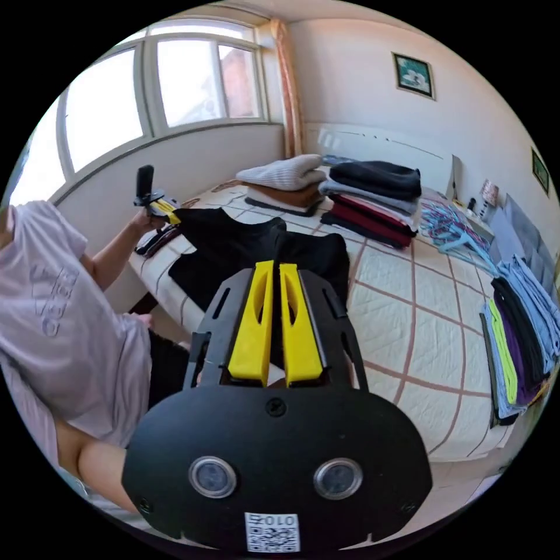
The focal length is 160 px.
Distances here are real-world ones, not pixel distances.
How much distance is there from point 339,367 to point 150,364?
0.378 metres

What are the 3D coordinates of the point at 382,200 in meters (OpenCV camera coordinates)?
(0.244, -0.204, 0.315)

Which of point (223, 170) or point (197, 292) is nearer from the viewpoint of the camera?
point (197, 292)

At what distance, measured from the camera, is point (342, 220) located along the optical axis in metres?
0.452

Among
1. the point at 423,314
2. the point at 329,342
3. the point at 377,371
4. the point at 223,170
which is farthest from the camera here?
the point at 223,170

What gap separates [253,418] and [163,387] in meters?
0.337

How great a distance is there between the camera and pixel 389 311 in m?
0.276

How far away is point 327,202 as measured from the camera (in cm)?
60.3

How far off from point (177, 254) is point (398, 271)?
2.058 ft

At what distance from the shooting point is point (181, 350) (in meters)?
0.312

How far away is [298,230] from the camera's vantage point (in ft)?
1.568

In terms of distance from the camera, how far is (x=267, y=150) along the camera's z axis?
116.7cm

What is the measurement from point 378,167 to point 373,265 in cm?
29.8

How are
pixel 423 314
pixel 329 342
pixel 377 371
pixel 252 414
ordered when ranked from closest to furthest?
pixel 252 414 → pixel 329 342 → pixel 377 371 → pixel 423 314

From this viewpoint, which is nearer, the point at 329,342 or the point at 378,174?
the point at 329,342

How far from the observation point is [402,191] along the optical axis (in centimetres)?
26.9

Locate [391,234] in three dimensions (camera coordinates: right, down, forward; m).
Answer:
(0.297, -0.137, 0.370)

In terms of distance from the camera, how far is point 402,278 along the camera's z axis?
1.073 feet

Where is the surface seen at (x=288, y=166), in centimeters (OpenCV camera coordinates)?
(2.4, -37.1, 43.2)

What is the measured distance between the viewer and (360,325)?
26.4cm

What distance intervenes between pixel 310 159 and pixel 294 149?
1.191 m

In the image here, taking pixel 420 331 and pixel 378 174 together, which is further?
pixel 378 174

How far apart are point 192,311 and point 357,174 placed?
19.91 inches
